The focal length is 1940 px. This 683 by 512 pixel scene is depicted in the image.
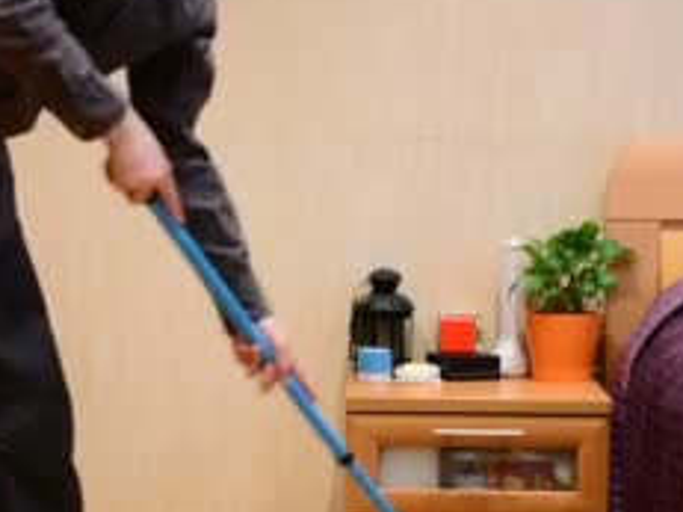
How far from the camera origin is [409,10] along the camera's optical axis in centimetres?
363

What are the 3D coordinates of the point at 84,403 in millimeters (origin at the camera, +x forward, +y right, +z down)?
(3663, -489, 281)

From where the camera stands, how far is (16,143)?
367 cm

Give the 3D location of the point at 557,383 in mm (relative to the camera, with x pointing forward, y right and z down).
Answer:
(3458, 380, 225)

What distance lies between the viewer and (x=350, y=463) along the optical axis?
277cm

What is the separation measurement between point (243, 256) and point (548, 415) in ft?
2.79

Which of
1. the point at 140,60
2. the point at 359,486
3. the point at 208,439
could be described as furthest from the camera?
the point at 208,439

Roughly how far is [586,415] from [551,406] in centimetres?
6

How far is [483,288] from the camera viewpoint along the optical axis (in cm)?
365

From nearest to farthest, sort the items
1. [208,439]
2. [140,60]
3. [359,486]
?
[140,60]
[359,486]
[208,439]

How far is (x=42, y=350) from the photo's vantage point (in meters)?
2.58

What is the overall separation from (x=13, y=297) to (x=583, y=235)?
1.27 m

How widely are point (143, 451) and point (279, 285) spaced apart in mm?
407

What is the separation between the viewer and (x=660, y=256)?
3522 mm

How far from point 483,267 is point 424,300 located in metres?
0.13

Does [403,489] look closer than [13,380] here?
No

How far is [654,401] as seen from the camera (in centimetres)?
304

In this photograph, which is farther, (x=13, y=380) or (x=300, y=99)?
(x=300, y=99)

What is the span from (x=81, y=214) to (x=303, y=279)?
1.44 ft

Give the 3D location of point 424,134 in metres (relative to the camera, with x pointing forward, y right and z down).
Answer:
(3.64, 0.15, -0.22)

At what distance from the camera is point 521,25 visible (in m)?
3.63

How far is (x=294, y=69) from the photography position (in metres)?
3.64

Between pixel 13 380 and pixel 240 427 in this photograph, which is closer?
pixel 13 380
